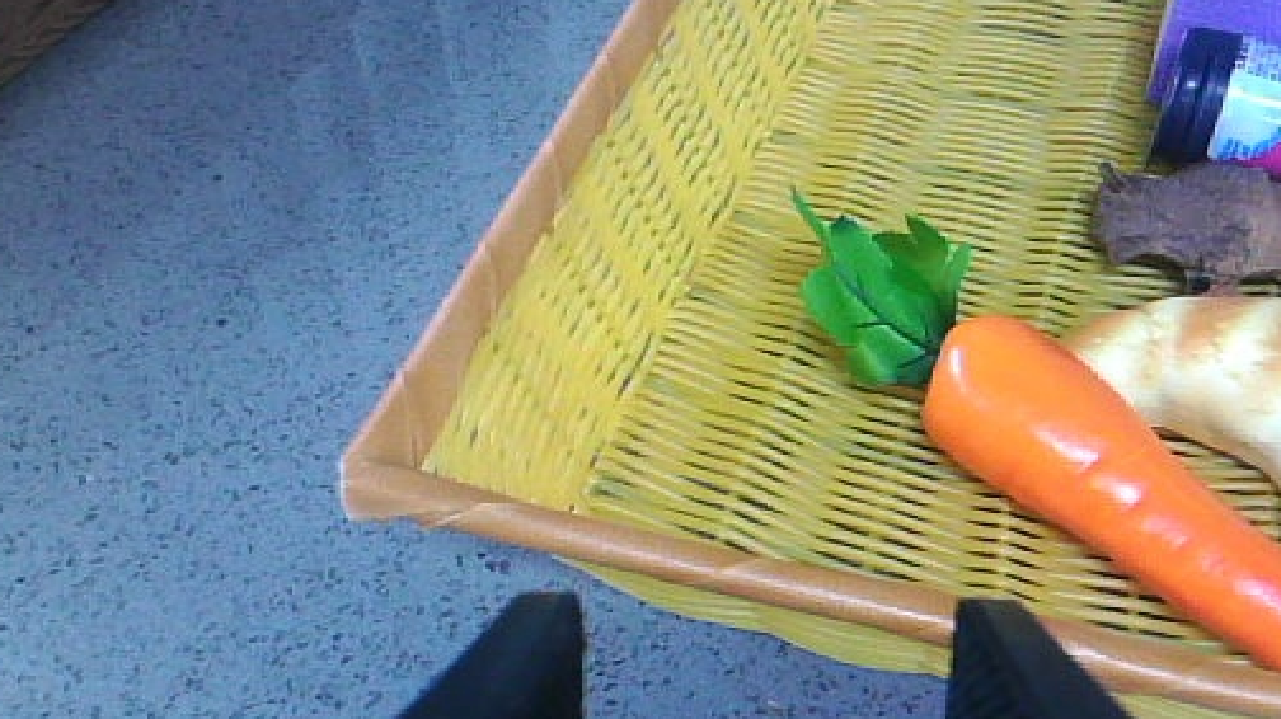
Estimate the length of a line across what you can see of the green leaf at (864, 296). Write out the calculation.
Actual size ≈ 4.4 cm
Edges: (800, 284), (955, 313)
Apparent size = √((955 - 800)² + (313 - 284)²) = 158 px
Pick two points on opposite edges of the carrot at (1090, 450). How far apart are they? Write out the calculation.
Actual size ≈ 3.7 cm
Edges: (1033, 512), (1132, 406)
Apparent size = √((1132 - 1033)² + (512 - 406)²) = 145 px
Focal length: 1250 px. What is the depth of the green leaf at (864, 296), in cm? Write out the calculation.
Depth = focal length · actual size / apparent size = 1250 · 4.4 / 158 = 34.8 cm
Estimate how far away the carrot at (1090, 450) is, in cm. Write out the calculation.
Depth = focal length · actual size / apparent size = 1250 · 3.7 / 145 = 31.9 cm
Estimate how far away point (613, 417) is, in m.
0.335
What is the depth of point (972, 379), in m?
0.319
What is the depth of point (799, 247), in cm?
39.7
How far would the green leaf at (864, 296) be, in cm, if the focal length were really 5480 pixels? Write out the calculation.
Depth = focal length · actual size / apparent size = 5480 · 4.4 / 158 = 152.6 cm
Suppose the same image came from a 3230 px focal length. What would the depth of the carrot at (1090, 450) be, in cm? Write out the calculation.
Depth = focal length · actual size / apparent size = 3230 · 3.7 / 145 = 82.4 cm
